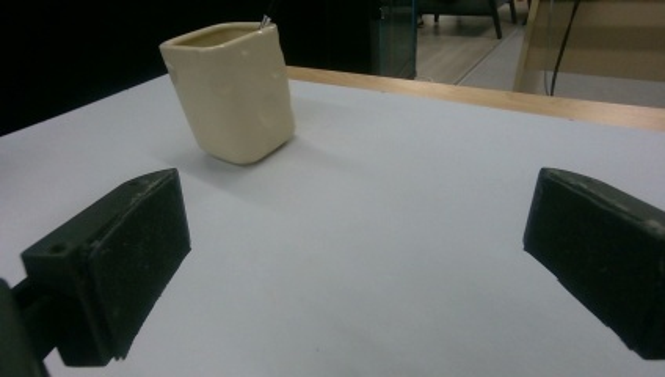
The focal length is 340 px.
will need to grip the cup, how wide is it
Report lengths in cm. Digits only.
9.6
